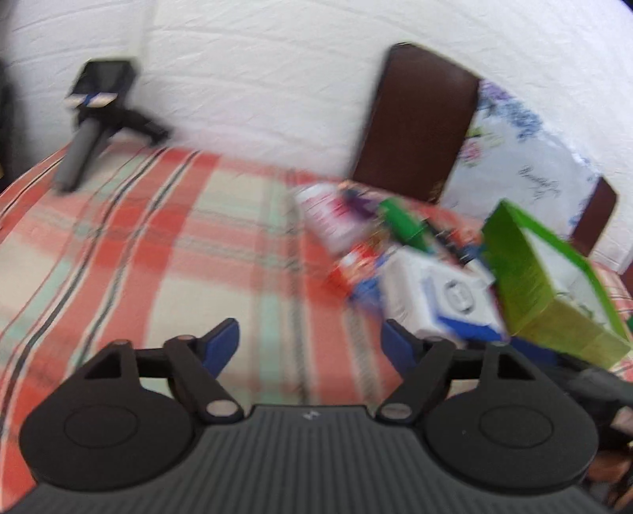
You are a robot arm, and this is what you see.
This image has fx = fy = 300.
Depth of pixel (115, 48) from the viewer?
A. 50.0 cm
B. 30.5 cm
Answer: B.
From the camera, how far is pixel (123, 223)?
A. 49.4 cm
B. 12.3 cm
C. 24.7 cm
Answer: C.
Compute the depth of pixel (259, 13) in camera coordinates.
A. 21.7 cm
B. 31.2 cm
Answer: B.
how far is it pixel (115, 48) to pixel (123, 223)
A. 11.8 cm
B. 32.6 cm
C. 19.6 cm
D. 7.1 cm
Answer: B.
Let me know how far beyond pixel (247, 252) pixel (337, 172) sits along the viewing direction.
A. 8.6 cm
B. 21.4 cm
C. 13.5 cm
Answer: B.
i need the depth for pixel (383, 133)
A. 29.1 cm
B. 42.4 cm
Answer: B.
